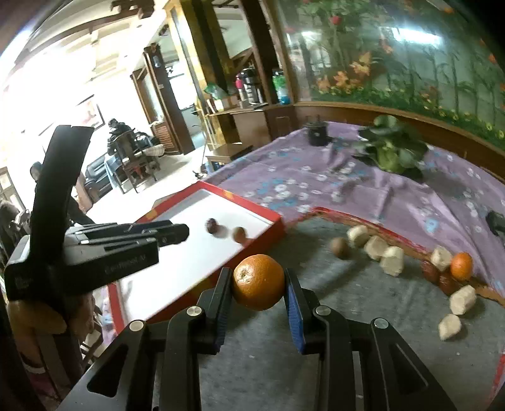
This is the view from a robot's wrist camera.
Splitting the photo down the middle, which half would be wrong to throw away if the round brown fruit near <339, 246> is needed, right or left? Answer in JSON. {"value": "right"}
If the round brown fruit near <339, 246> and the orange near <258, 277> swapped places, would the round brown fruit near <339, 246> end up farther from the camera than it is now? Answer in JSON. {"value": "no"}
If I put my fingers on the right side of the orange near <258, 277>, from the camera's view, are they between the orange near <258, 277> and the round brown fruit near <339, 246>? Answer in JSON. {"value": "yes"}
